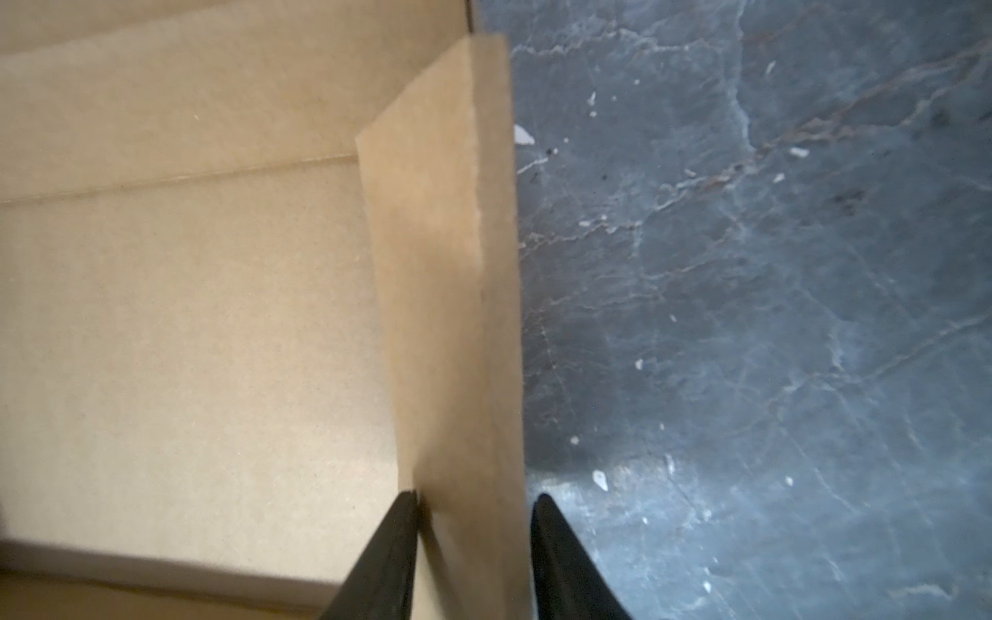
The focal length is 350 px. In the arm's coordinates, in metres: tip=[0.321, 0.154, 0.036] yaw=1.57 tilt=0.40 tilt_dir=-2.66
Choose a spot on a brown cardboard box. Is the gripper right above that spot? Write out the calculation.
Brown cardboard box: pixel (198, 384)
Going straight down, the gripper lands at: (470, 510)
Offset right in the picture ≈ -0.091 m
Offset up in the picture ≈ 0.026 m
Picture right, in the arm's axes = (cos(yaw), sin(yaw)) = (cos(1.57), sin(1.57)) = (0.001, 1.000)
Picture up, in the arm's axes = (-sin(yaw), cos(yaw)) = (-1.000, 0.001)
Move = offset right × picture right + offset up × picture up = -0.091 × (0.001, 1.000) + 0.026 × (-1.000, 0.001) = (-0.026, -0.091) m
Goal = tip + move = (0.321, 0.154) + (-0.026, -0.091) = (0.295, 0.063) m
Length of the move = √((-0.026)² + (-0.091)²) = 0.095 m
Lined up (within 0.02 m)? 0.095 ≥ 0.02, so no
